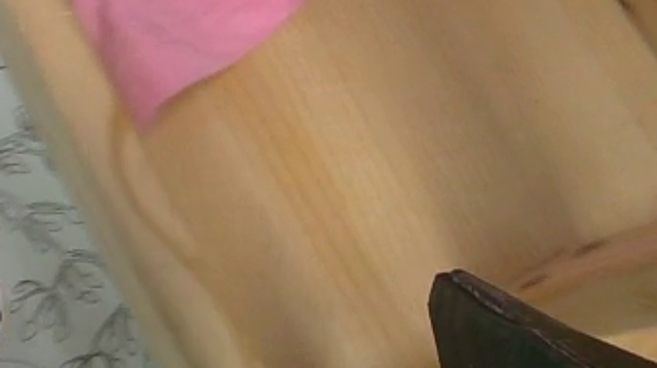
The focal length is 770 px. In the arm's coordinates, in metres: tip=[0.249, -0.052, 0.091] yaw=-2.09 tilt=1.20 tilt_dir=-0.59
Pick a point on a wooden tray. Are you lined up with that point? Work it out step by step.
Wooden tray: at (556, 67)
Where the gripper would land if lowered vertically: (193, 321)
Error right in the image ≈ 0.141 m
Error up in the image ≈ 0.105 m
Image right, in the arm's axes = (cos(yaw), sin(yaw)) = (cos(-2.09), sin(-2.09)) = (-0.496, -0.868)
Image up, in the arm's axes = (-sin(yaw), cos(yaw)) = (0.868, -0.496)
Move = error right * image right + error up * image up = 0.141 * (-0.496, -0.868) + 0.105 * (0.868, -0.496) = (0.021, -0.174) m
New position = tip + move = (0.249, -0.052) + (0.021, -0.174) = (0.270, -0.226) m
Length of the move = sqrt(0.021^2 + (-0.174)^2) = 0.175 m
Lined up (within 0.02 m)? 0.175 >= 0.02, so no
